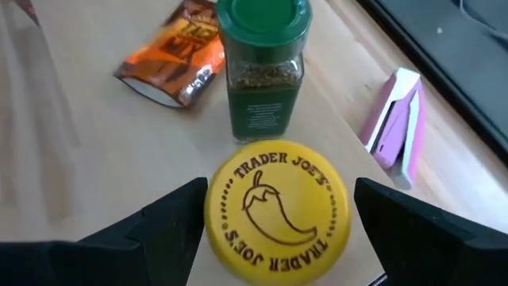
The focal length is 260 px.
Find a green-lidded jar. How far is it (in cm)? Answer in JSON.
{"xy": [264, 63], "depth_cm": 12.1}
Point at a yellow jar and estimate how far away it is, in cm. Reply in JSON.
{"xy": [276, 209], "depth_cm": 8.0}
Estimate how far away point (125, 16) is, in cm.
25.3
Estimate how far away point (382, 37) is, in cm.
45.1
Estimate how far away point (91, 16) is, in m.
0.252
